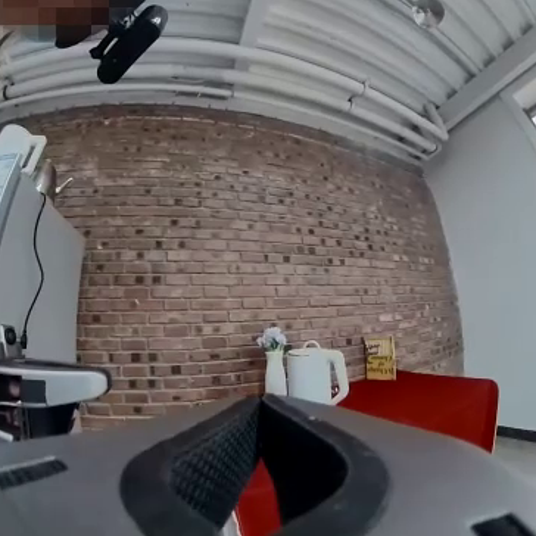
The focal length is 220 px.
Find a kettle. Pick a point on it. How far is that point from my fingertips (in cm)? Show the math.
Where the fingertips would meet: at (248, 393), depth ≈ 10.7 cm
Kettle: at (309, 362), depth ≈ 66.7 cm
Forward = object depth − fingertip depth = 66.7 − 10.7 = 56.0 cm
Right of the fingertips ≈ 15.6 cm
Down from the fingertips ≈ 17.8 cm
Straight-line distance = √(forward² + right² + down²) = √(56.0² + 15.6² + 17.8²) = 60.8 cm
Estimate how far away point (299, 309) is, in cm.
114.5
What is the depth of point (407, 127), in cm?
151.8
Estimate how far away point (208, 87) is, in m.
1.083
